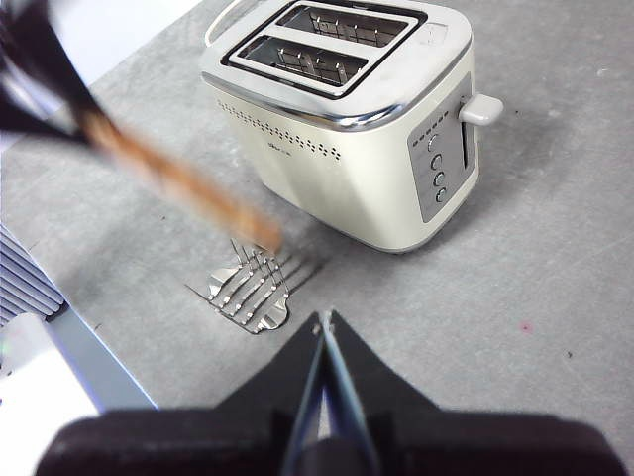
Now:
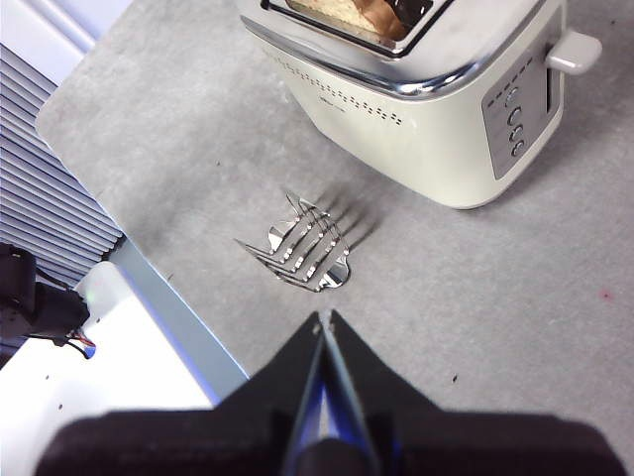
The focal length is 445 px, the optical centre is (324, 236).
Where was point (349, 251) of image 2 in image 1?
[289, 294]
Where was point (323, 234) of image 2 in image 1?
[264, 279]
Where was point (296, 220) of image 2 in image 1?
[239, 267]
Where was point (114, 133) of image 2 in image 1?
[58, 190]
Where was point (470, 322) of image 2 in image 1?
[403, 357]
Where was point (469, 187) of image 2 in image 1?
[400, 228]
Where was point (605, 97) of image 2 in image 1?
[513, 166]
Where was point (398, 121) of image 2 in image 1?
[337, 155]
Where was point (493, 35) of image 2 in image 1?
[415, 83]
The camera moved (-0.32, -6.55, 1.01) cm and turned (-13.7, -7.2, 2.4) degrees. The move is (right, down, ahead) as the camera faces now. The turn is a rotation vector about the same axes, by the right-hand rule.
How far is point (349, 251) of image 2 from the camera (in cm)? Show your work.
In image 1: (289, 294)
Lens distortion: small
Corrected for the turn = (289, 294) rotated by (13.7, 7.2, -2.4) degrees = (345, 187)
Parallax in y = 187 - 251 = -64 px
Pixels from centre = 187 - 236 = -49 px
Depth = (focal length * move down - pixels from centre * move ahead) / parallax = (445 * (-6.55) - (-49) * 1.01) / (-64) = (-2914.75 - (-49.49)) / (-64) = -2865.26 / (-64) = 44.8 cm
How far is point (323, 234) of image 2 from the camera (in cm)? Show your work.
In image 1: (264, 279)
Lens distortion: small
Corrected for the turn = (264, 279) rotated by (13.7, 7.2, -2.4) degrees = (320, 173)
Parallax in y = 173 - 234 = -61 px
Pixels from centre = 173 - 236 = -63 px
Depth = (focal length * move down - pixels from centre * move ahead) / parallax = (445 * (-6.55) - (-63) * 1.01) / (-61) = (-2914.75 - (-63.63)) / (-61) = -2851.12 / (-61) = 46.7 cm
